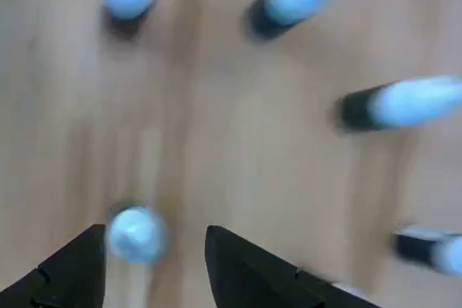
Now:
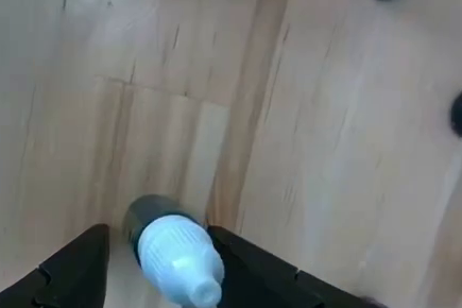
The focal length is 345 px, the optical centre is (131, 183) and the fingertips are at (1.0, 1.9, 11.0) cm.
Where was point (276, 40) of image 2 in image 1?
[190, 80]
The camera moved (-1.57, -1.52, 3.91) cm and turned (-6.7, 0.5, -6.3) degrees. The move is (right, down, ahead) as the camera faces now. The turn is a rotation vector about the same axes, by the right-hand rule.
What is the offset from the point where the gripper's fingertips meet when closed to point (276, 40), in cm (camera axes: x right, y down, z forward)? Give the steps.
Same point in image 1: (190, 80)
Lens distortion: small
Without the rotation = (190, 80) rotated by (6.7, -0.5, 6.3) degrees = (203, 42)
Shift in x = 203 − 276 = -73 px
Pixels from centre = 203 − 131 = 72 px
Depth = (focal length × move right − pixels from centre × move ahead) ÷ shift = (345 × (-1.57) − 72 × 3.91) ÷ (-73) = (-541.65 − 281.52) ÷ (-73) = -823.17 ÷ (-73) = 11.3 cm
Right of the camera = (x − centre x) × depth ÷ focal length = (276 − 131) × 11.3 ÷ 345 = 4.7 cm
Down from the camera = (y − centre y) × depth ÷ focal length = (40 − 183) × 11.3 ÷ 345 = -4.7 cm
Offset = (right, down, depth) − fingertips = (4.7, -4.7, 11.3) − (1.0, 1.9, 11.0) = (3.7, -6.6, 0.3) cm
Between the fingers? no
